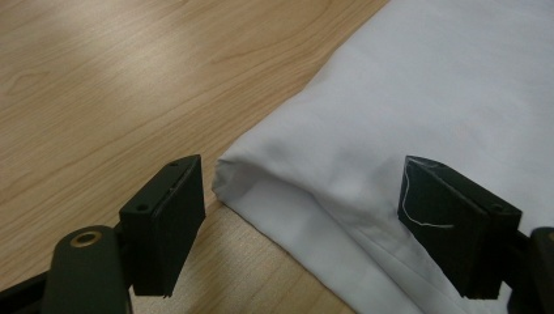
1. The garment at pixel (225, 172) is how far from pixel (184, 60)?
It comes to 9.0 cm.
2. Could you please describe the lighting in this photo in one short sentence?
The lighting is rather dim and soft, with gentle shadows.
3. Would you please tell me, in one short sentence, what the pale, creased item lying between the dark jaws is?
It is a piece of folded white cloth.
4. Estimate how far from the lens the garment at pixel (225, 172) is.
9.6 cm or so.
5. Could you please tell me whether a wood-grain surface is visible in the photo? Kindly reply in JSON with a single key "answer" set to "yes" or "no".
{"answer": "yes"}
